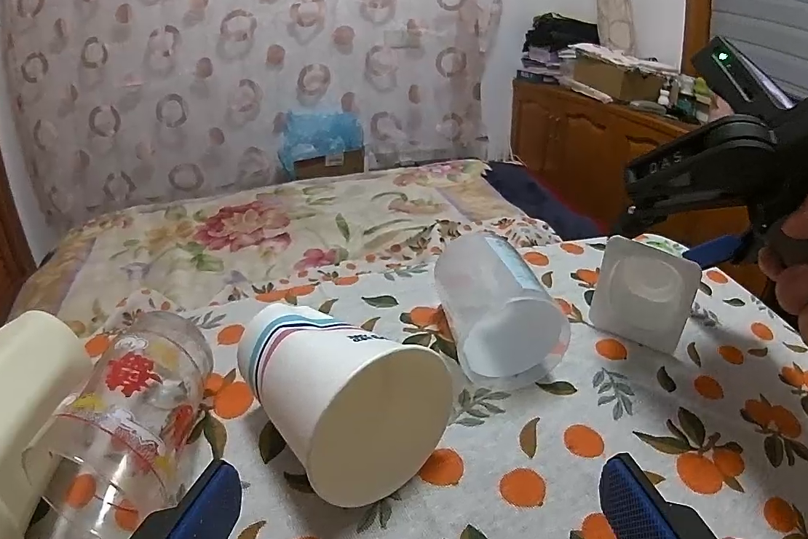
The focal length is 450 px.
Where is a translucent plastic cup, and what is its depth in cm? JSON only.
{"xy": [509, 331], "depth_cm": 25.0}
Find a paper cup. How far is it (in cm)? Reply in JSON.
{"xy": [359, 403], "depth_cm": 15.2}
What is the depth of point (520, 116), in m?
2.070
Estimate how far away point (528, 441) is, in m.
0.209
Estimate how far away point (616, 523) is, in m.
0.098
